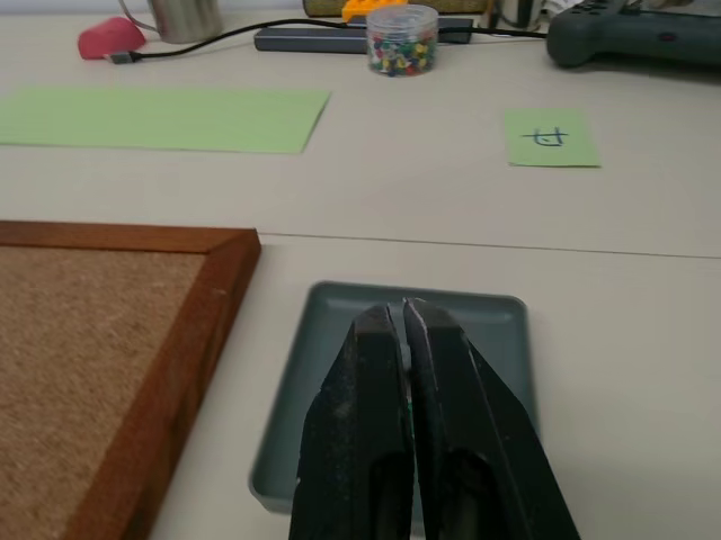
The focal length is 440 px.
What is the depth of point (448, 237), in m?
0.23
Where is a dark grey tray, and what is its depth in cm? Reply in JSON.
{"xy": [493, 321], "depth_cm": 18.2}
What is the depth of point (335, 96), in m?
0.36
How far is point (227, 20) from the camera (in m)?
0.51
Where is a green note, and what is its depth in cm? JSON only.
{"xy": [544, 137], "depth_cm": 30.2}
